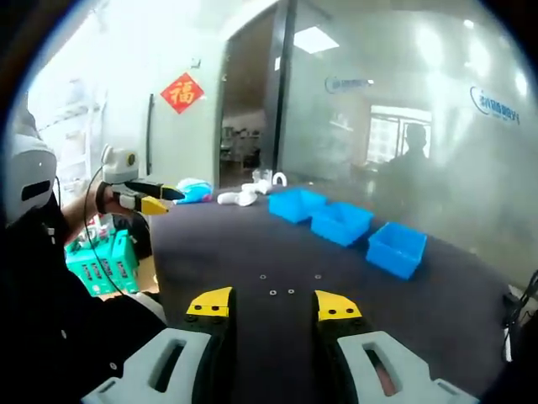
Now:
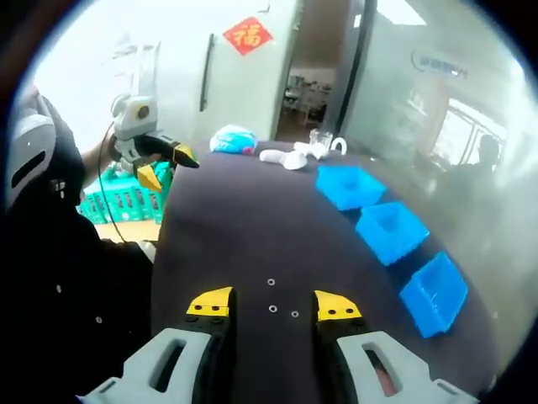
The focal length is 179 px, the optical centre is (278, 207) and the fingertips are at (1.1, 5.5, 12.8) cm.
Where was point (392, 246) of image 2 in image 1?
[347, 229]
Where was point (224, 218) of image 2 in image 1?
[208, 246]
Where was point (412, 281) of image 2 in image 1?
[371, 243]
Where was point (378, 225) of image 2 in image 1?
[330, 220]
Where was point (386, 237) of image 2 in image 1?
[339, 225]
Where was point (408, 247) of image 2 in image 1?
[362, 227]
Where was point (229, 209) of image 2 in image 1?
[209, 239]
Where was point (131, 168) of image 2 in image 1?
[133, 202]
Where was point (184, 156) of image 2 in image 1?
[171, 192]
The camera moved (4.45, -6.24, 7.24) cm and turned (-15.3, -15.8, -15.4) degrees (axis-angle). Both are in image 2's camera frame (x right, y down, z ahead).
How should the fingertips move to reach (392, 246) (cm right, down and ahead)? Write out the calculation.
In image 1: (347, 229)
Lens distortion: too large to triangulate
Depth by eye ≈ 25.6 cm
Right of the camera ≈ 19.7 cm
Down from the camera ≈ 6.6 cm
From the fingertips = (right, down, depth) - fingertips = (19.7, 6.6, 25.6) - (1.1, 5.5, 12.8) = (18.6, 1.1, 12.8) cm
Would closing now pinch that exact spot? no
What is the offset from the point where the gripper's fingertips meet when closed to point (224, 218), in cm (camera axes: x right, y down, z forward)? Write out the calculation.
In image 1: (208, 246)
Lens distortion: too large to triangulate
Depth by eye ≈ 30.4 cm
Right of the camera ≈ -9.4 cm
Down from the camera ≈ 1.9 cm
From the fingertips = (right, down, depth) - fingertips = (-9.4, 1.9, 30.4) - (1.1, 5.5, 12.8) = (-10.5, -3.6, 17.6) cm
Would closing now pinch that exact spot? no
